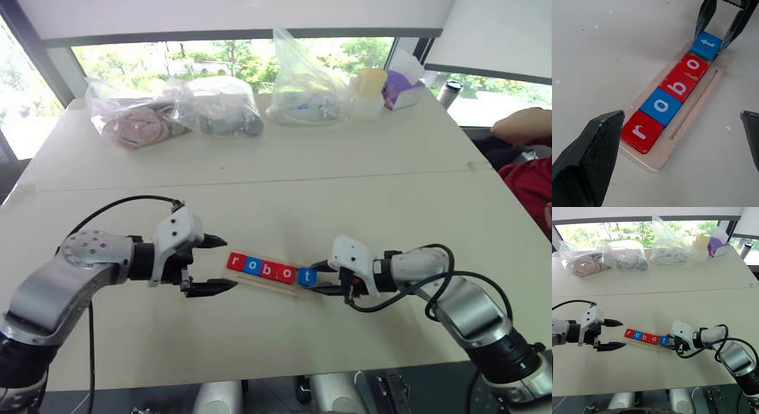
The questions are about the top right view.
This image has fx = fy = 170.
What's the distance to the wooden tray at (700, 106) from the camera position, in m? 0.17 metres.
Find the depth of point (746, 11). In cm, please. 18 centimetres.
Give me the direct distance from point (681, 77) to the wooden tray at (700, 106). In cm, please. 4 centimetres.
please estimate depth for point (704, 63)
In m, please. 0.20 metres.
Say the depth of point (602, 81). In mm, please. 185 millimetres.
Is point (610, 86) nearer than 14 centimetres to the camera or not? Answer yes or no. No.
